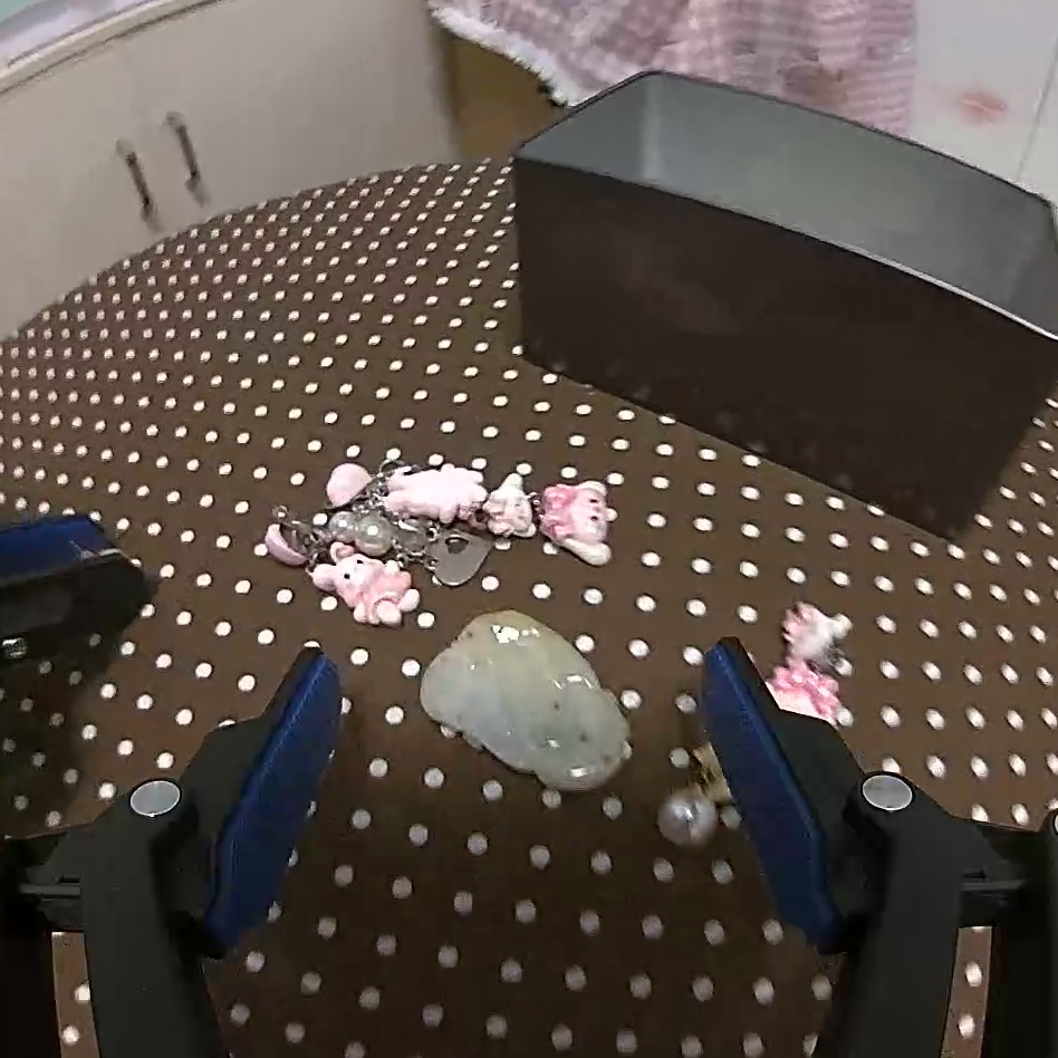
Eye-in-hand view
Q1. What's the overall length of the jade stone at pixel (527, 717)?
A1. 42 millimetres.

Q2. Do you know how wide the jade stone at pixel (527, 717) is?
A2. 27 millimetres.

Q3. What is the distance between the camera and the jade stone at pixel (527, 717)?
A3. 129 millimetres.

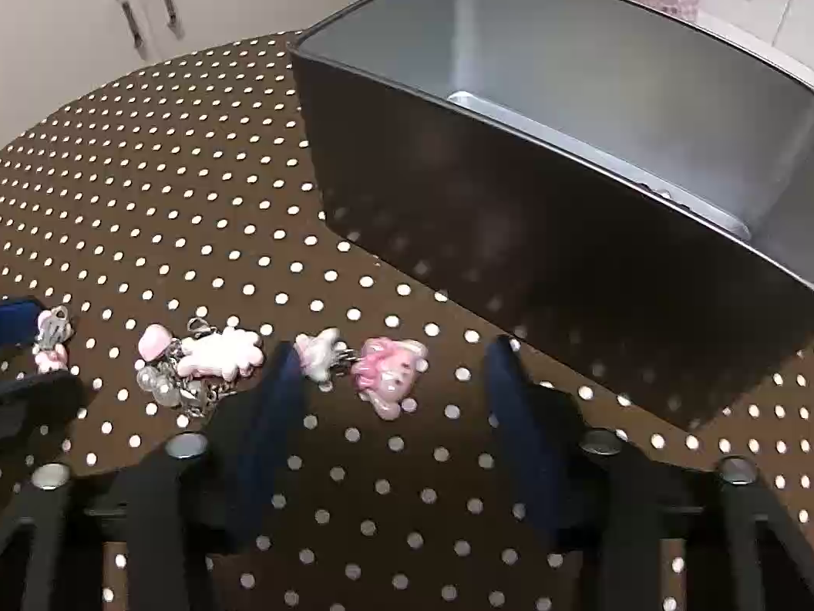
Q4. Do you know how wide the pink charm at pixel (387, 375) is?
A4. 17 millimetres.

Q5. What is the distance between the camera and the dark box at pixel (553, 228)?
A5. 96 millimetres.

